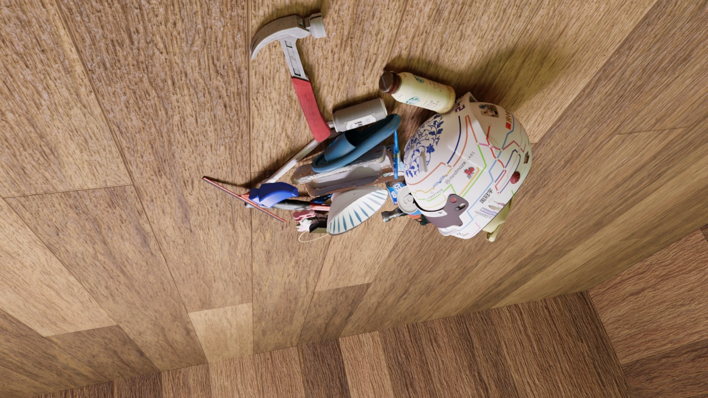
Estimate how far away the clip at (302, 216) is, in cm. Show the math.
Opposite edges: (292, 217), (314, 211)
Physical size parallel to the image plane ≈ 5.8 cm
Apparent size = √((314 - 292)² + (217 - 211)²) = 23 px
Focal length ≈ 510 px
Depth = focal length × physical size / apparent size = 510 × 5.8 / 23 = 128.6 cm
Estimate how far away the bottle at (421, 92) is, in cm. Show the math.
Opposite edges: (379, 80), (455, 101)
Physical size parallel to the image plane ≈ 15.1 cm
Apparent size = √((455 - 379)² + (101 - 80)²) = 79 px
Depth = focal length × physical size / apparent size = 510 × 15.1 / 79 = 97.5 cm
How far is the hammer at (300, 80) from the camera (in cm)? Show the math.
Opposite edges: (311, 14), (318, 142)
Physical size parallel to the image plane ≈ 22.9 cm
Apparent size = √((318 - 311)² + (142 - 14)²) = 128 px
Depth = focal length × physical size / apparent size = 510 × 22.9 / 128 = 91.2 cm
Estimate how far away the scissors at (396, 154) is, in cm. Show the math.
Opposite edges: (395, 130), (397, 179)
Physical size parallel to the image plane ≈ 10.6 cm
Apparent size = √((397 - 395)² + (179 - 130)²) = 49 px
Depth = focal length × physical size / apparent size = 510 × 10.6 / 49 = 110.3 cm
